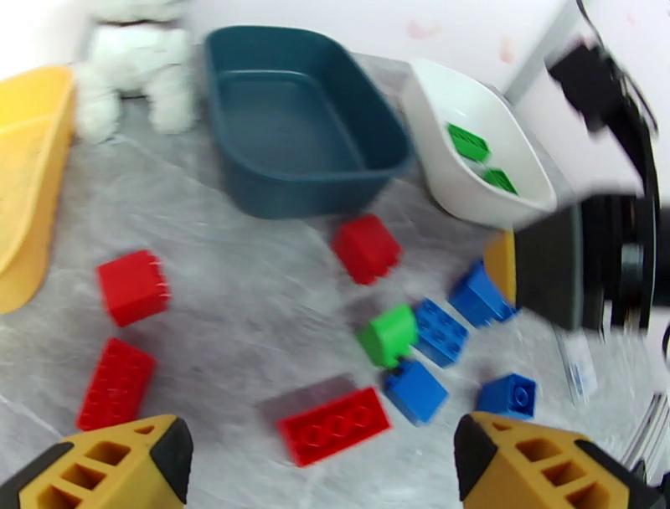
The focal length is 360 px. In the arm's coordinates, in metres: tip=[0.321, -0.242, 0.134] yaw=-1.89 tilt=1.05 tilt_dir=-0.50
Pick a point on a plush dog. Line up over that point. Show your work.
Plush dog: at (138, 57)
Spot straight below the gripper: (266, 443)
Error right in the picture ≈ -0.145 m
Error up in the picture ≈ 0.248 m
Picture right, in the arm's axes = (cos(yaw), sin(yaw)) = (cos(-1.89), sin(-1.89)) = (-0.314, -0.949)
Picture up, in the arm's axes = (-sin(yaw), cos(yaw)) = (0.949, -0.314)
Move = error right × picture right + error up × picture up = -0.145 × (-0.314, -0.949) + 0.248 × (0.949, -0.314) = (0.281, 0.060) m
Goal = tip + move = (0.321, -0.242) + (0.281, 0.060) = (0.602, -0.182) m
Length of the move = √(0.281² + 0.060²) = 0.287 m
Already lined up (within 0.02 m)? 0.287 ≥ 0.02, so no
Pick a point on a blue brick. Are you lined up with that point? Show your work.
Blue brick: at (413, 389)
Spot straight below the gripper: (266, 443)
Error right in the picture ≈ 0.097 m
Error up in the picture ≈ 0.036 m
Picture right, in the arm's axes = (cos(yaw), sin(yaw)) = (cos(-1.89), sin(-1.89)) = (-0.314, -0.949)
Picture up, in the arm's axes = (-sin(yaw), cos(yaw)) = (0.949, -0.314)
Move = error right × picture right + error up × picture up = 0.097 × (-0.314, -0.949) + 0.036 × (0.949, -0.314) = (0.004, -0.103) m
Goal = tip + move = (0.321, -0.242) + (0.004, -0.103) = (0.325, -0.345) m
Length of the move = √(0.004² + (-0.103)²) = 0.103 m
Lined up (within 0.02 m)? 0.103 ≥ 0.02, so no
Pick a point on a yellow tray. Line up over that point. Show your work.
Yellow tray: at (45, 117)
Spot straight below the gripper: (266, 443)
Error right in the picture ≈ -0.272 m
Error up in the picture ≈ 0.255 m
Picture right, in the arm's axes = (cos(yaw), sin(yaw)) = (cos(-1.89), sin(-1.89)) = (-0.314, -0.949)
Picture up, in the arm's axes = (-sin(yaw), cos(yaw)) = (0.949, -0.314)
Move = error right × picture right + error up × picture up = -0.272 × (-0.314, -0.949) + 0.255 × (0.949, -0.314) = (0.327, 0.178) m
Goal = tip + move = (0.321, -0.242) + (0.327, 0.178) = (0.648, -0.064) m
Length of the move = √(0.327² + 0.178²) = 0.372 m
Already lined up (within 0.02 m)? 0.372 ≥ 0.02, so no
